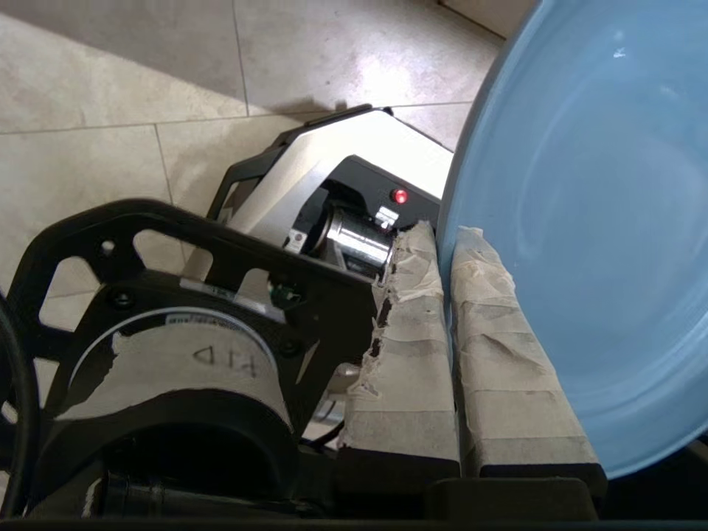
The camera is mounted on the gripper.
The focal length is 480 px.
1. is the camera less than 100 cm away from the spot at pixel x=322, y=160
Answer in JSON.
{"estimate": true}
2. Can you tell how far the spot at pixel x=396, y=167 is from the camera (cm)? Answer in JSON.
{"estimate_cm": 87.4}
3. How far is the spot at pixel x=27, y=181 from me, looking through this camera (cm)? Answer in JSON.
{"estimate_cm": 96.4}
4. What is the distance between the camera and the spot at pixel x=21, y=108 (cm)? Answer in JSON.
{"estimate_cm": 92.2}
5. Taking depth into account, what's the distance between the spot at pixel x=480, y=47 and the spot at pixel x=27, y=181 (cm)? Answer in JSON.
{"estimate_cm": 97.5}
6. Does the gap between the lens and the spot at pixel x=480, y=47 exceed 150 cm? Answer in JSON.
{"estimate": false}
